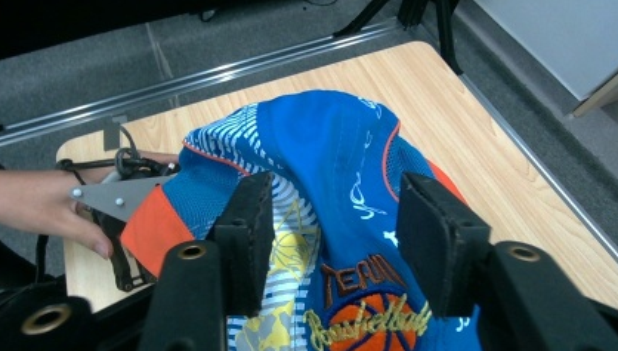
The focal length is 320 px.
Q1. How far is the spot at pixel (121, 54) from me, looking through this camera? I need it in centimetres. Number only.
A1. 135.5

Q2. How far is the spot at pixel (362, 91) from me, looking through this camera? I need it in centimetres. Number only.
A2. 49.8

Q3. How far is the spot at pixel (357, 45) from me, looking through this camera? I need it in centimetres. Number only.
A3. 140.6

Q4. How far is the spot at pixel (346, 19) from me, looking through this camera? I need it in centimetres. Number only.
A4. 151.3

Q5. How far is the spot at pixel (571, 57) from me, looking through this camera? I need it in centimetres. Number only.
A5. 119.7

